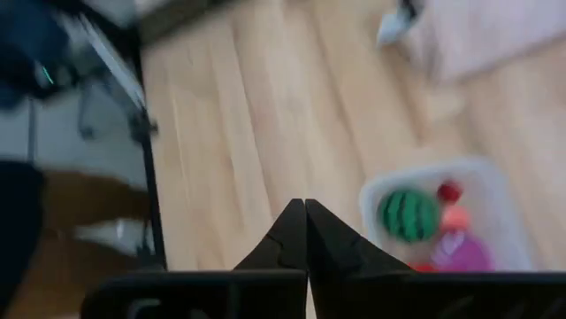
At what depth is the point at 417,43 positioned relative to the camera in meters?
0.35

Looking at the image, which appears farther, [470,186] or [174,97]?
[174,97]

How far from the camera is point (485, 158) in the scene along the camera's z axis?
31.1 centimetres

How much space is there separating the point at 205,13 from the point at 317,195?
359mm

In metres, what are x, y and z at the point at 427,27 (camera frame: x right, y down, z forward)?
(0.168, -0.155, 0.327)

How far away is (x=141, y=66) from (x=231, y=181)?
29.0cm

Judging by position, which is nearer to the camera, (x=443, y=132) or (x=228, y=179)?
(x=443, y=132)

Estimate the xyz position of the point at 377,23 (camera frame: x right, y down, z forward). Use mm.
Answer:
(126, -182, 375)

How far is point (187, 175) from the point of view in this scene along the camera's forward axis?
1.483 feet

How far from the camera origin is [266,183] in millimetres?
401

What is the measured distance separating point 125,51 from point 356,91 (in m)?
0.42

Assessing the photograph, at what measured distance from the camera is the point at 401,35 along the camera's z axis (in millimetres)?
360

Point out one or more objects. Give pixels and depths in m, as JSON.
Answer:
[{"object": "tub", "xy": [495, 221], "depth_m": 0.301}, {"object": "green ball", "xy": [409, 215], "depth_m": 0.277}]

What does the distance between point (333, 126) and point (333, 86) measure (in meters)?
0.06

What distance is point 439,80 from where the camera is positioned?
1.111 feet

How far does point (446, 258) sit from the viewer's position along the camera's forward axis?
294 millimetres

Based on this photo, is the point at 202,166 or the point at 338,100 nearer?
the point at 338,100

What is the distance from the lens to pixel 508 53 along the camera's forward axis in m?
0.32
